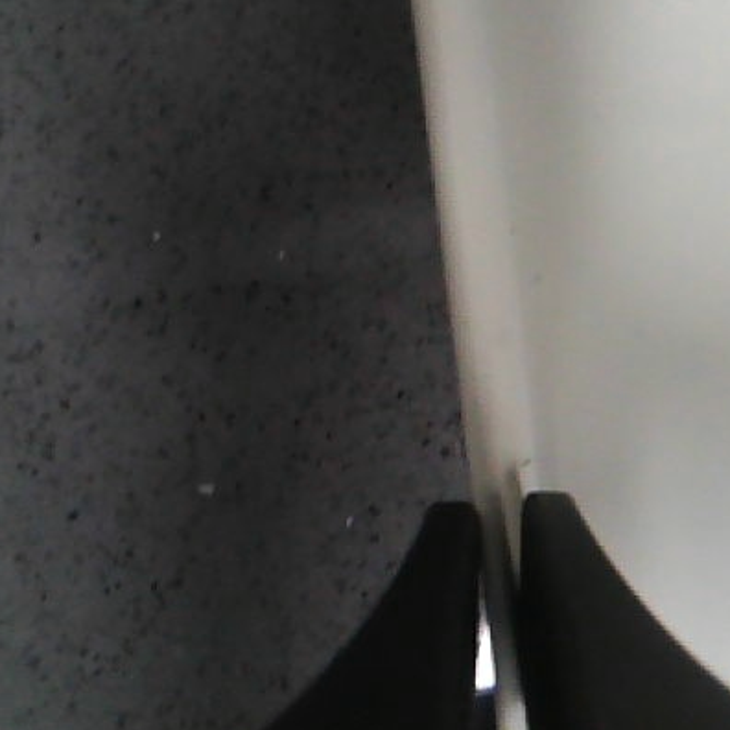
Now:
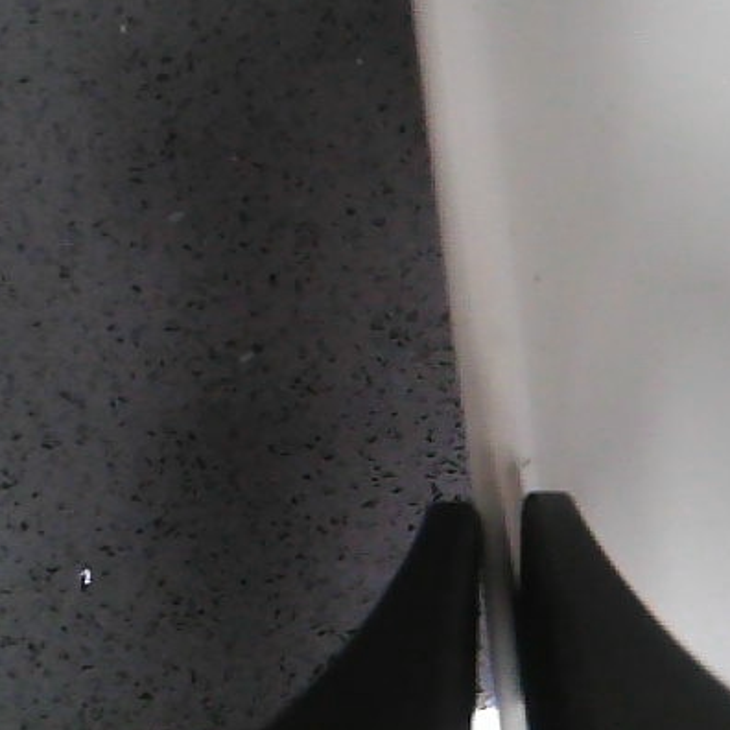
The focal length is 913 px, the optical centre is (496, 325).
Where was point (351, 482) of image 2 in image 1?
[186, 497]
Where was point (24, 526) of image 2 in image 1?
out of view
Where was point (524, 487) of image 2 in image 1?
moved
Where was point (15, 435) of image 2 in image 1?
out of view
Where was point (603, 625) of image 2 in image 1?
on the gripper
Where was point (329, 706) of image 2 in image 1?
on the gripper
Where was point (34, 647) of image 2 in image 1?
out of view
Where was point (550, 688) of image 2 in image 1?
on the gripper
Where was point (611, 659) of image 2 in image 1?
on the gripper
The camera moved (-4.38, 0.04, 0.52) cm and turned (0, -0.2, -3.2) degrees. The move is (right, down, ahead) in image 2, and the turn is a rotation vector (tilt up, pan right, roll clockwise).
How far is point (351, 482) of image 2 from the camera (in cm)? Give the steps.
In image 1: (186, 497)
Lens distortion: small
Corrected for the turn = (186, 497) rotated by (0, 0.2, 3.2) degrees = (180, 479)
Disparity in x = 180 - 351 = -171 px
Pixels from centre = 180 - 496 = -316 px
Depth = (focal length * move right - pixels from centre * move ahead) / disparity = (913 * (-4.38) - (-316) * 0.52) / (-171) = (-3998.94 - (-164.32)) / (-171) = -3834.62 / (-171) = 22.4 cm
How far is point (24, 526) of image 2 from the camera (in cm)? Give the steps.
In image 1: out of view, so can't triangulate
Depth by eye: about 22.3 cm
